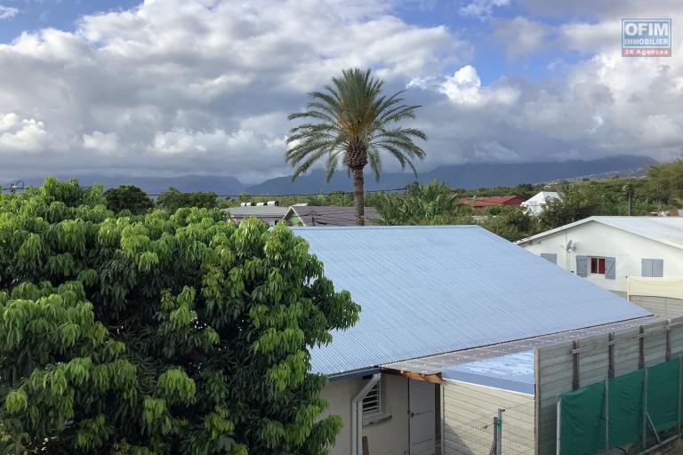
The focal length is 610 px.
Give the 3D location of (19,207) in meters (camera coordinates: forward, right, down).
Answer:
(8.77, -4.61, -0.29)

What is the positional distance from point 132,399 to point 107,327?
127 centimetres

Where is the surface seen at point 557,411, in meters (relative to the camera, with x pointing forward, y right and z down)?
(11.95, 4.20, 3.59)

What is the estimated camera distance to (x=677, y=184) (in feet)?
260

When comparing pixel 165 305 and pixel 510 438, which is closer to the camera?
pixel 165 305

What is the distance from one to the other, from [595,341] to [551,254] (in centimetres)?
2757

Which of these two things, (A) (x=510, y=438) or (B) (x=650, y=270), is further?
(B) (x=650, y=270)

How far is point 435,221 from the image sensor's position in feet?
127

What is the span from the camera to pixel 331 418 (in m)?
8.80

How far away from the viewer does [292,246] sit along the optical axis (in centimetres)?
862

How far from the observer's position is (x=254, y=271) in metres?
8.20

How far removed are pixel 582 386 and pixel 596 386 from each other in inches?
11.9

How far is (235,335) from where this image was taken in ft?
27.8

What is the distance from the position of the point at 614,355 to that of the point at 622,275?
79.5 feet

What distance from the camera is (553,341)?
16.2 m

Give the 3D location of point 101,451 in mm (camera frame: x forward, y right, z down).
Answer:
(7527, -2938, 2741)

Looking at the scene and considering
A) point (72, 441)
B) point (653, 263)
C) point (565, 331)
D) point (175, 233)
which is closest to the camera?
point (72, 441)

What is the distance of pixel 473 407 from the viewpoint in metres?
12.8

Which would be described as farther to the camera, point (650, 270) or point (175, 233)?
point (650, 270)

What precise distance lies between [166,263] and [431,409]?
955 centimetres

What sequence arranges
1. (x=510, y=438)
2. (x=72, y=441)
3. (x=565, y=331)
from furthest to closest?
(x=565, y=331) → (x=510, y=438) → (x=72, y=441)

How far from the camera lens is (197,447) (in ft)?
25.0

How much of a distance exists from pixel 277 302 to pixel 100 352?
2.23 m
